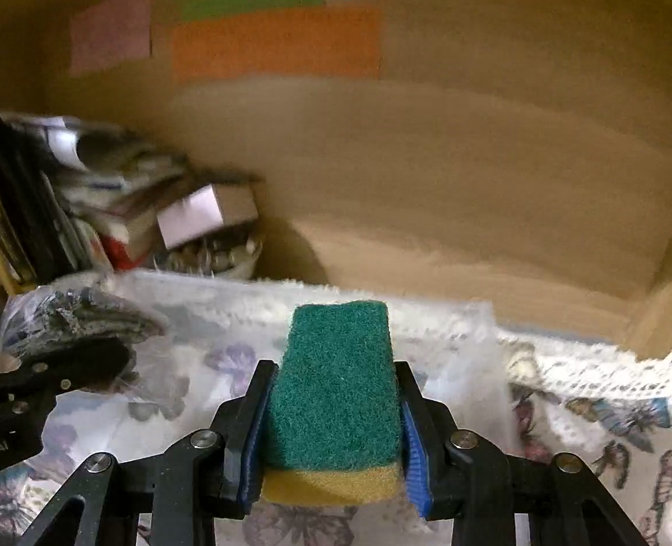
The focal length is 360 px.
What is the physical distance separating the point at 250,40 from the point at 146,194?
0.168 meters

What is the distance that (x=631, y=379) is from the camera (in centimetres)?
21.8

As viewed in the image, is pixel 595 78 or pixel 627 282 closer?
pixel 595 78

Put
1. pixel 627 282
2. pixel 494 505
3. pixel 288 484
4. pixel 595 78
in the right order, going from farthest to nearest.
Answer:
pixel 627 282
pixel 595 78
pixel 288 484
pixel 494 505

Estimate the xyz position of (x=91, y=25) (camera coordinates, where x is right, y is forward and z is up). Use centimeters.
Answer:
(-28.6, 26.9, 29.8)

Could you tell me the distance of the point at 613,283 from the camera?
28.6cm

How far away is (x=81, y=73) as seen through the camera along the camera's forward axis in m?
0.309

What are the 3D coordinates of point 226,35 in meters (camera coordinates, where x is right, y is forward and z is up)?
(-0.098, 0.264, 0.219)

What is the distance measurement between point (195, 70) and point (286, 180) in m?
0.148

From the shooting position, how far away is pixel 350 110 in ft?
0.927

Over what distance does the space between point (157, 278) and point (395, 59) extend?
0.249 meters

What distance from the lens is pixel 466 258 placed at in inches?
12.89

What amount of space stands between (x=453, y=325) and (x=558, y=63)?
0.738 ft

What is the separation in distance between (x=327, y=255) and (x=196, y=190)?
0.486 ft

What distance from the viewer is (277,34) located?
10.11 inches

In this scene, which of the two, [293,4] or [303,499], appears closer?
[303,499]

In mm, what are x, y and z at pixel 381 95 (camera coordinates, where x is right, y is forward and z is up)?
(38, 269, 147)

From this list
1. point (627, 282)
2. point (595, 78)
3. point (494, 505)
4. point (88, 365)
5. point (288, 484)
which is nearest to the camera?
point (494, 505)

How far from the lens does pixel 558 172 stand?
0.256 metres

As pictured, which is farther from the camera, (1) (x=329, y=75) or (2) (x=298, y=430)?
(1) (x=329, y=75)

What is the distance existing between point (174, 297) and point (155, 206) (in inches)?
3.53

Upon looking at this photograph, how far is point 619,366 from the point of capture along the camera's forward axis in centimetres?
23.1

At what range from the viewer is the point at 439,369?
0.848 feet
